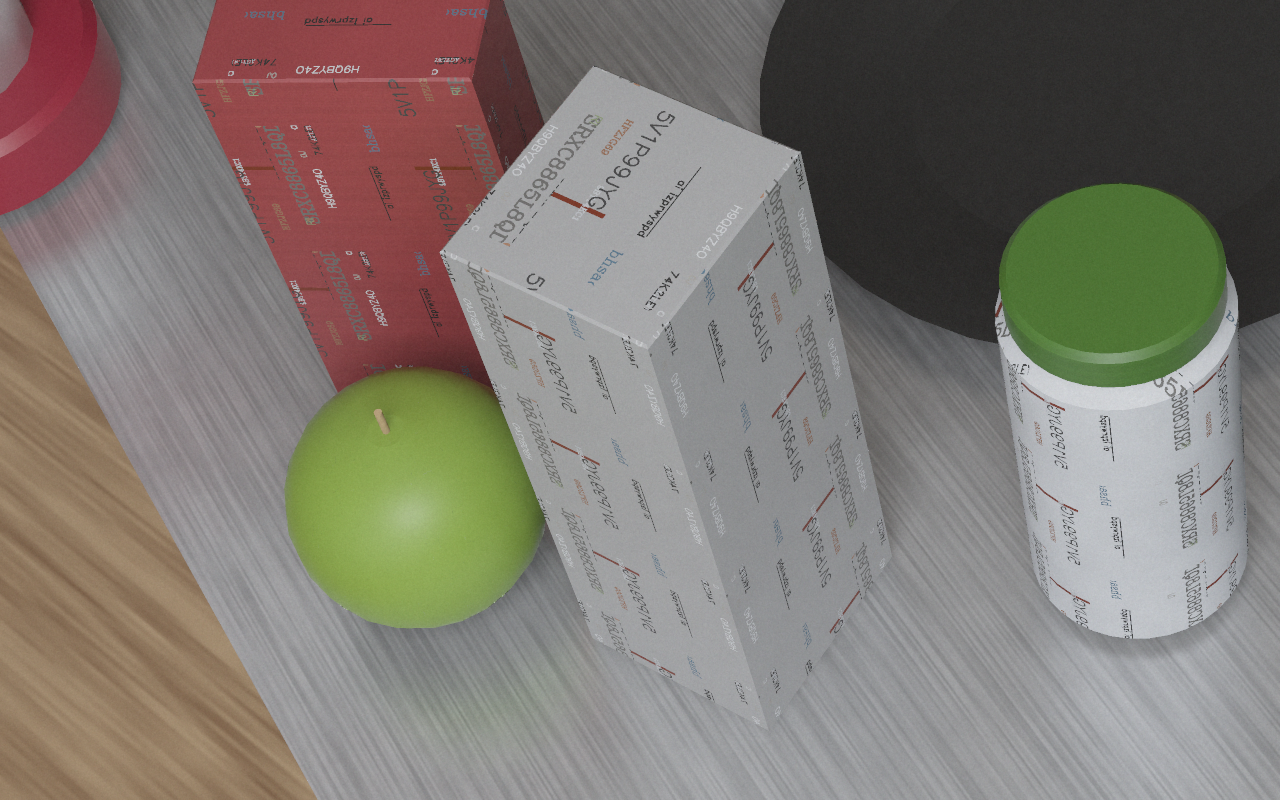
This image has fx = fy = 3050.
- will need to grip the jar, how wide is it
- 64 millimeters
